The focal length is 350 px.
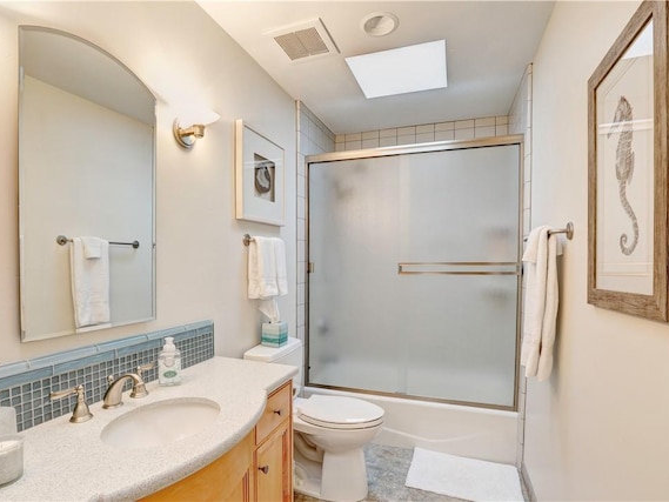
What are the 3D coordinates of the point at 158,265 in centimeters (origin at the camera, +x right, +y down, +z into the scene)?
(-68, 5, 133)

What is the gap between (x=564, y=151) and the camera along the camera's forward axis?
1.43 metres

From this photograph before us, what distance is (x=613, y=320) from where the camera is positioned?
978mm

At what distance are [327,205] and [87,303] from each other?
1.83 meters

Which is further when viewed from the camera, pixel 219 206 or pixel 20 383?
pixel 219 206

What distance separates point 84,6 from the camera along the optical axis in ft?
3.55

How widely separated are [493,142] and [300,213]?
4.51 feet

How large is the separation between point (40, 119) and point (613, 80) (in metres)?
1.58

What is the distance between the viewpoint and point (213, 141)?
1.66 meters

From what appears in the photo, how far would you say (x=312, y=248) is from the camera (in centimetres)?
270

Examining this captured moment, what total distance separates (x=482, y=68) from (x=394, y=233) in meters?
1.15

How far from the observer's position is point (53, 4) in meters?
1.00

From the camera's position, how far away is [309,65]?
6.85 feet

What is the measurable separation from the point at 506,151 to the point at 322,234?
1.35m

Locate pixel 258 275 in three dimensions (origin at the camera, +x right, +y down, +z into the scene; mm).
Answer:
(-414, 134, 1878)

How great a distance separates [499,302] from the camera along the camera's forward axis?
228 cm

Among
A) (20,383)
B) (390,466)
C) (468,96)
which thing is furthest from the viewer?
(468,96)

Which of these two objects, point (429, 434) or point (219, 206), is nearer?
point (219, 206)

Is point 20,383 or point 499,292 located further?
point 499,292

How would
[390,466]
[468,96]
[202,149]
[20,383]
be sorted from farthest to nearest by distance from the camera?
[468,96], [390,466], [202,149], [20,383]

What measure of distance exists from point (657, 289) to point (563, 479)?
985 mm

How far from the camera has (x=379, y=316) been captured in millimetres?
2542

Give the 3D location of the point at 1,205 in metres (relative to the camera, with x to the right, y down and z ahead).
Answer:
(-0.84, -0.12, 0.87)
